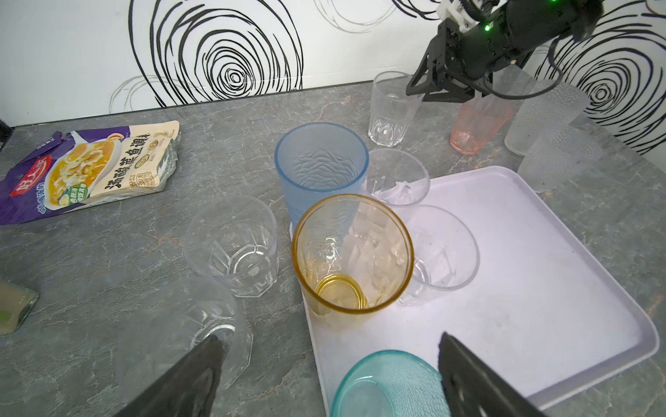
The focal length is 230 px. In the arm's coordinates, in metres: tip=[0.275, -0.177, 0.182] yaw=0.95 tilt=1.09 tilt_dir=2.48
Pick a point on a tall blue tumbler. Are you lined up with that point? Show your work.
Tall blue tumbler: pixel (322, 158)
Where the gripper would land, going straight down: (319, 369)
Gap right in the picture ≈ -0.004 m
Gap up in the picture ≈ 0.169 m
Picture right, in the arm's axes = (cos(yaw), sin(yaw)) = (cos(0.95), sin(0.95)) = (0.582, 0.813)
Picture up, in the arm's axes = (-sin(yaw), cos(yaw)) = (-0.813, 0.582)
Move = gap right × picture right + gap up × picture up = -0.004 × (0.582, 0.813) + 0.169 × (-0.813, 0.582) = (-0.140, 0.095) m
Target = tip + move = (0.275, -0.177) + (-0.140, 0.095) = (0.135, -0.082) m
Length of the move = √((-0.140)² + 0.095²) = 0.169 m
Lined up (within 0.02 m)? 0.169 ≥ 0.02, so no
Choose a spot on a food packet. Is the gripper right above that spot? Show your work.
Food packet: pixel (86, 168)
Where the gripper would land, going straight down: (319, 369)
Gap right in the picture ≈ -0.348 m
Gap up in the picture ≈ 0.232 m
Picture right, in the arm's axes = (cos(yaw), sin(yaw)) = (cos(0.95), sin(0.95)) = (0.582, 0.813)
Picture up, in the arm's axes = (-sin(yaw), cos(yaw)) = (-0.813, 0.582)
Move = gap right × picture right + gap up × picture up = -0.348 × (0.582, 0.813) + 0.232 × (-0.813, 0.582) = (-0.391, -0.148) m
Target = tip + move = (0.275, -0.177) + (-0.391, -0.148) = (-0.116, -0.325) m
Length of the move = √((-0.391)² + (-0.148)²) = 0.418 m
Lined up (within 0.02 m)? 0.418 ≥ 0.02, so no
